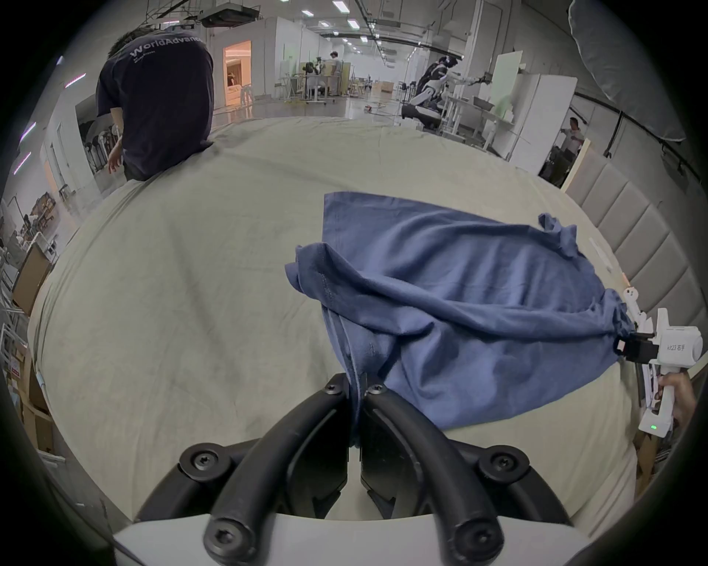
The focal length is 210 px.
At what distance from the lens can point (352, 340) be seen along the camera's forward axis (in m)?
0.138

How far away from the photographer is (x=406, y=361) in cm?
14.8

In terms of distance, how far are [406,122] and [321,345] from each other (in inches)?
134.19

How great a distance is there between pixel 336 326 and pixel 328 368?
0.118 feet

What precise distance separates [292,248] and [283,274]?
3.7 centimetres

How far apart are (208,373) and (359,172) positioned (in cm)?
37.3

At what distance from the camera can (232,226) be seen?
23.6cm

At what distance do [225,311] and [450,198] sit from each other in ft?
1.261

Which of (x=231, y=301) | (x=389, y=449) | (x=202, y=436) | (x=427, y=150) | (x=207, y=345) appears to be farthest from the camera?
(x=427, y=150)

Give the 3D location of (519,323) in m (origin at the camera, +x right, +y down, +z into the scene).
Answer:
(0.162, 0.039, 0.162)

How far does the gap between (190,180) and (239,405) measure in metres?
0.449

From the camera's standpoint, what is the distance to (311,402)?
0.078m

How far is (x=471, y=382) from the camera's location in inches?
5.49

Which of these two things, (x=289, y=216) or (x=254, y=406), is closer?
(x=254, y=406)

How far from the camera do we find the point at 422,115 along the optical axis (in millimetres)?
2660

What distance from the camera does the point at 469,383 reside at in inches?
5.46

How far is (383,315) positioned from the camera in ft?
0.522

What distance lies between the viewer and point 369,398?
0.268 ft

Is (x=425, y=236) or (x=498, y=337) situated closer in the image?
(x=498, y=337)

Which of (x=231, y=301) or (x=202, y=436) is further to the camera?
(x=231, y=301)

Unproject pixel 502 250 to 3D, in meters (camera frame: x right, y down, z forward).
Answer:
(0.214, -0.048, 0.253)

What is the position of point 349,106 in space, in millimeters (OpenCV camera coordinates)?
(-99, -3910, 3536)

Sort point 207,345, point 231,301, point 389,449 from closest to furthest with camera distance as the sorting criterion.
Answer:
point 389,449
point 207,345
point 231,301
